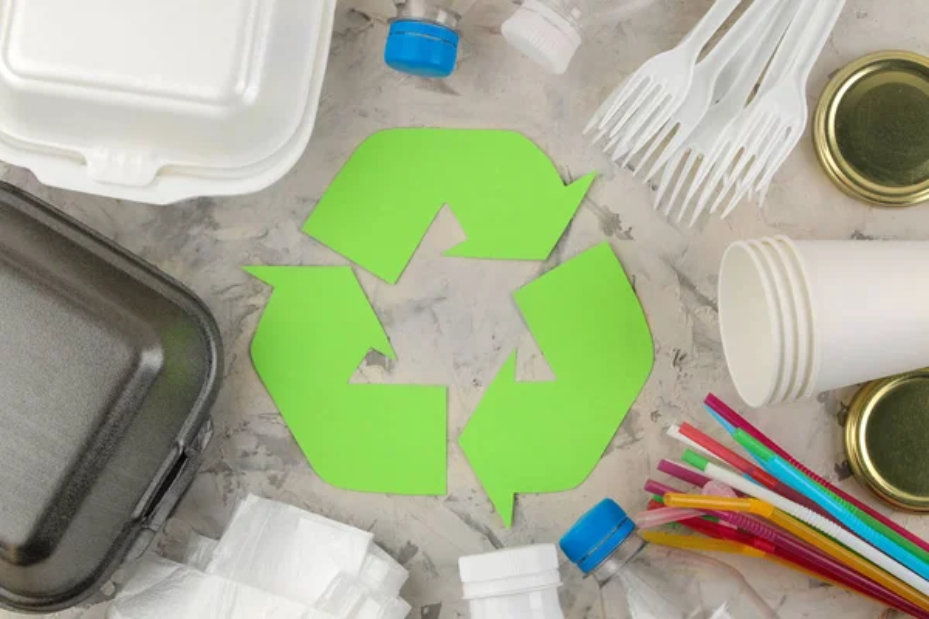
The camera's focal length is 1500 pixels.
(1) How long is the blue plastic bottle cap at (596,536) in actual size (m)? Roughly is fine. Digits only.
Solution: 0.03
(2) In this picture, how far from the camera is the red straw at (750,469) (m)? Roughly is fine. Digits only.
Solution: 0.64
